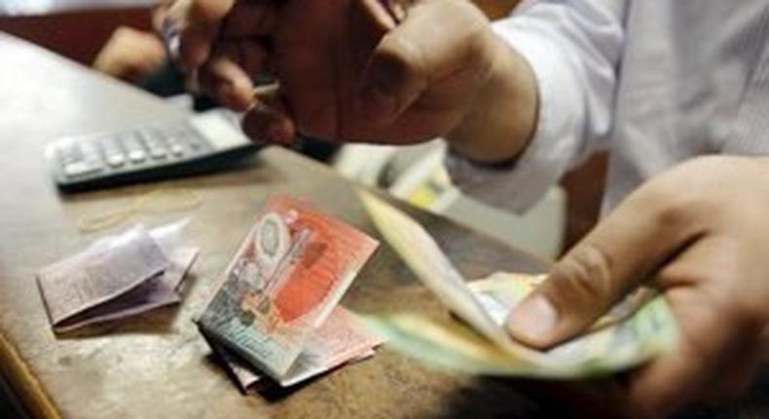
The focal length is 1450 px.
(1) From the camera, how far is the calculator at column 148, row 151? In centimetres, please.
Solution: 92.2
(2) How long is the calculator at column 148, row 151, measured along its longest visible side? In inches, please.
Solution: 5.1
